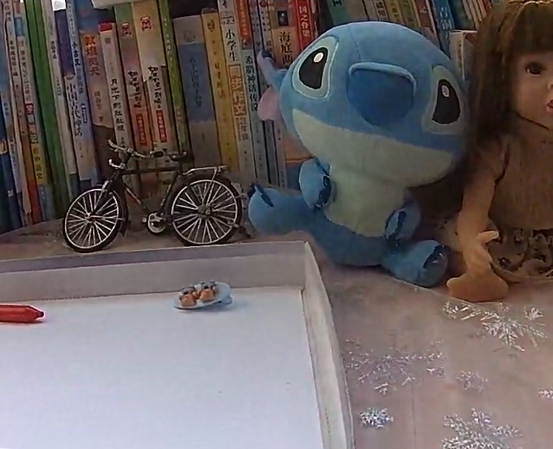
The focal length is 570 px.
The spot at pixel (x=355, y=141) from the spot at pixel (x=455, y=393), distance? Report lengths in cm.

19.4 cm

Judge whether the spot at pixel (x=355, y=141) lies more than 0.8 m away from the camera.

No

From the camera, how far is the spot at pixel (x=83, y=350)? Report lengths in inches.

13.2 in

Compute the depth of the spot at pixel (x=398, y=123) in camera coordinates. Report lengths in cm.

39.6 cm

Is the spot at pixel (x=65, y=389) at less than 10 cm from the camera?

No

